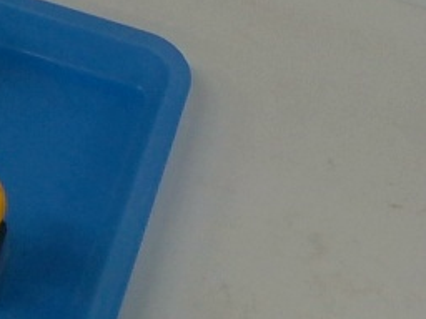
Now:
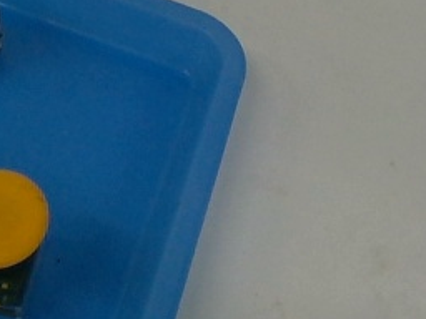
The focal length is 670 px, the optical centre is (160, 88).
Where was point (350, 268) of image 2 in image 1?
[290, 253]
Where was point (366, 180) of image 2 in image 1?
[306, 176]
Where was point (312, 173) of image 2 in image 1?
[255, 172]
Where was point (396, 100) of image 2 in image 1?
[334, 106]
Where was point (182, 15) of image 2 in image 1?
[133, 37]
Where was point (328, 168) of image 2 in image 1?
[271, 167]
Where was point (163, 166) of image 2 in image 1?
[119, 171]
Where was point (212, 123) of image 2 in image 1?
[159, 129]
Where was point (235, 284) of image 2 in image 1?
[184, 271]
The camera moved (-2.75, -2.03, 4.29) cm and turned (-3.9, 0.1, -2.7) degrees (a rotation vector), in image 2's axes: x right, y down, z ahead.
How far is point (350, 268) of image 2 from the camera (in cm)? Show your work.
In image 1: (290, 253)
Lens distortion: small
Without the rotation = (290, 253) rotated by (3.9, -0.1, 2.7) degrees = (280, 211)
Shift in x = 280 − 350 = -70 px
Pixels from centre = 280 − 160 = 120 px
Depth = (focal length × move right − pixels from centre × move ahead) ÷ shift = (670 × (-2.75) − 120 × 4.29) ÷ (-70) = (-1842.5 − 514.8) ÷ (-70) = -2357.3 ÷ (-70) = 33.7 cm
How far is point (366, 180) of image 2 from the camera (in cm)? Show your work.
In image 1: (306, 176)
Lens distortion: small
Without the rotation = (306, 176) rotated by (3.9, -0.1, 2.7) degrees = (301, 137)
Shift in x = 301 − 366 = -65 px
Pixels from centre = 301 − 160 = 141 px
Depth = (focal length × move right − pixels from centre × move ahead) ÷ shift = (670 × (-2.75) − 141 × 4.29) ÷ (-65) = (-1842.5 − 604.89) ÷ (-65) = -2447.39 ÷ (-65) = 37.7 cm
